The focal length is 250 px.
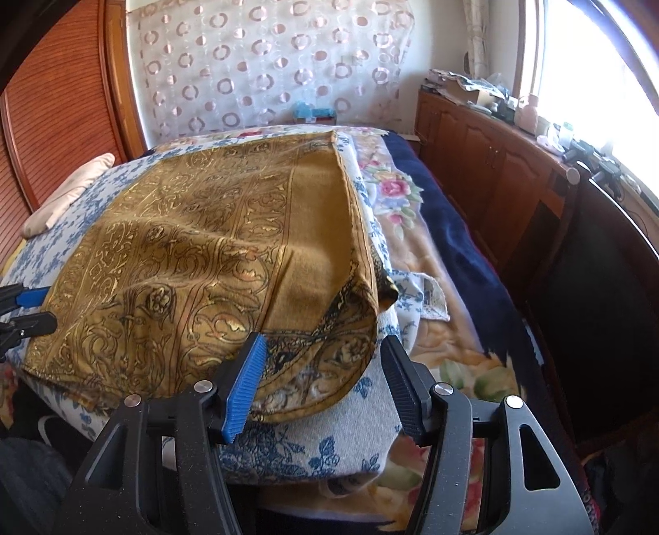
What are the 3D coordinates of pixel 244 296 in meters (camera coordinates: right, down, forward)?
(-0.040, 0.012, 0.126)

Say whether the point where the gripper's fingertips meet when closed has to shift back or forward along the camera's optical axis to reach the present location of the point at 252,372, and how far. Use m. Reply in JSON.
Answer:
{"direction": "back", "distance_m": 0.038}

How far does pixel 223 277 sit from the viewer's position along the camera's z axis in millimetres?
132

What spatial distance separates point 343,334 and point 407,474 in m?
0.306

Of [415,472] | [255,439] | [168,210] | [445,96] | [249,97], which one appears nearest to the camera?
[255,439]

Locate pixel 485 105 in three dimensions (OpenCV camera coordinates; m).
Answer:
(0.998, -1.025, 1.051)

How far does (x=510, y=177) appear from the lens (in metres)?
0.877

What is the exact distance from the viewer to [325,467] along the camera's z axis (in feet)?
0.311

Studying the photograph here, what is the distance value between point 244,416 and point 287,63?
2.191 m

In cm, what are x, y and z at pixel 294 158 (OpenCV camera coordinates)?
(-3.0, -12.3, 25.3)

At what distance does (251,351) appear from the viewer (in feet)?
0.314

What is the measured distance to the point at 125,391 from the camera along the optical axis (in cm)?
9.6

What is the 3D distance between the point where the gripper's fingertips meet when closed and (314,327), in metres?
0.012

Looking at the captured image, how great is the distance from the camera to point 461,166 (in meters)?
1.299

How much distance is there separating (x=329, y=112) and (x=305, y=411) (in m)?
2.056

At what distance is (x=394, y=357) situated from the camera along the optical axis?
0.097 metres

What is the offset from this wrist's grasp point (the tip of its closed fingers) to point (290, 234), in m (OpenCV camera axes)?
(-0.022, -0.062, 0.038)

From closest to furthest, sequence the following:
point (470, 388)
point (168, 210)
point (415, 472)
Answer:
point (168, 210) < point (415, 472) < point (470, 388)

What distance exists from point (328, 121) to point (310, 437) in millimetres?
1970

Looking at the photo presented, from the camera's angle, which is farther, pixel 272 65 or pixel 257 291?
pixel 272 65

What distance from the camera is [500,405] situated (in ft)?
0.201

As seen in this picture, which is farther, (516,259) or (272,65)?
(272,65)

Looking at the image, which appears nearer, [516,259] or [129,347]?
[129,347]

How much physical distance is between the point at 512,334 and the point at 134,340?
1.873 ft

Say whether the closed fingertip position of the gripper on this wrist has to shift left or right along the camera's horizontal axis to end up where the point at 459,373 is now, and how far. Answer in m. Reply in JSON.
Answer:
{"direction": "right", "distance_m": 0.232}

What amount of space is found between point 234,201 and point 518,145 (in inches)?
48.27

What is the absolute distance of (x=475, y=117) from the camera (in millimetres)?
1038
